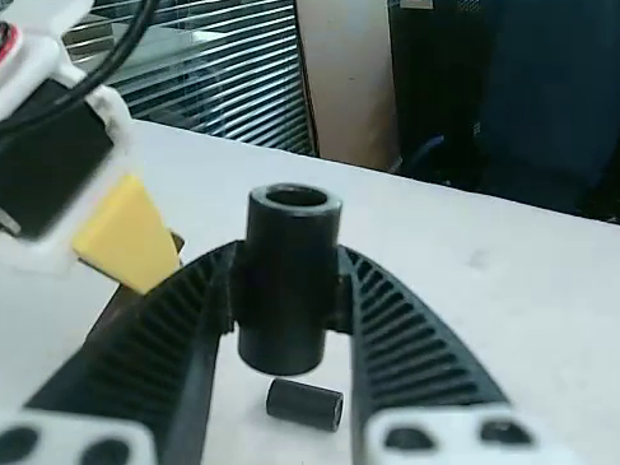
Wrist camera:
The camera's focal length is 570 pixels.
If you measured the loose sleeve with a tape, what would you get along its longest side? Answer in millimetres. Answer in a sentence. The longest measurement of the loose sleeve is around 35 millimeters.
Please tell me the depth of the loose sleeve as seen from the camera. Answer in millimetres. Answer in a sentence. The z-distance from the camera to the loose sleeve is 265 millimeters.
